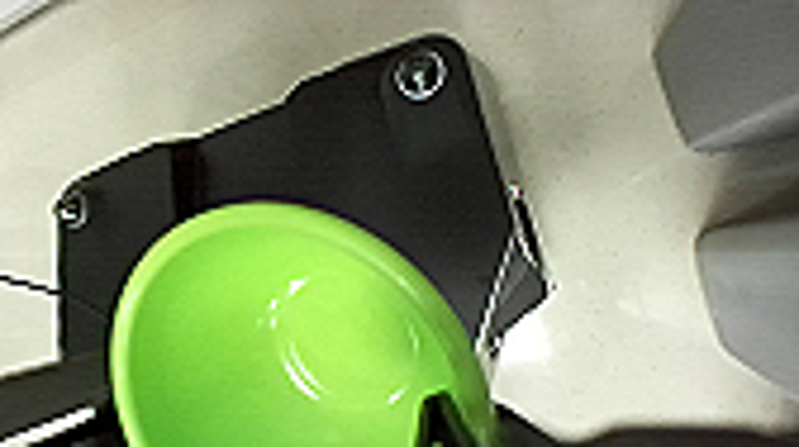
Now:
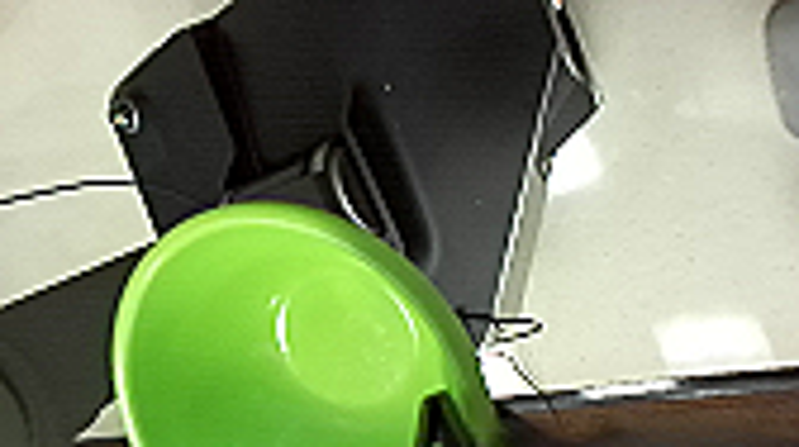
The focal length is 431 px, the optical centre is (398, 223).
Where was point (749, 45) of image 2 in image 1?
[682, 261]
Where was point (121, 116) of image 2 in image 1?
[68, 210]
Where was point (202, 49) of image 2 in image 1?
[175, 163]
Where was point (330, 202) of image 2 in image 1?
hidden
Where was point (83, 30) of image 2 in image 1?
[69, 123]
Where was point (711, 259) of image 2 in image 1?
out of view
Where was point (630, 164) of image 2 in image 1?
[577, 352]
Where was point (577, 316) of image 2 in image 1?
out of view
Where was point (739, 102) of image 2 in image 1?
[677, 311]
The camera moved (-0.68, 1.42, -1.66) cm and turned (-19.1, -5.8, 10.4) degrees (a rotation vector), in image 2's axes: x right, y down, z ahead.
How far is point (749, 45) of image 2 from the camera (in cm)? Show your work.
In image 1: (682, 261)
Lens distortion: small
Corrected for the turn = (682, 261) rotated by (19.1, 5.8, -10.4) degrees = (755, 49)
Disparity in x = 755 - 749 = 6 px, too small to triangulate
Depth ≈ 59.8 cm
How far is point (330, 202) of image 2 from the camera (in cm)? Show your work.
In image 1: hidden, so can't triangulate
Depth ≈ 46.5 cm
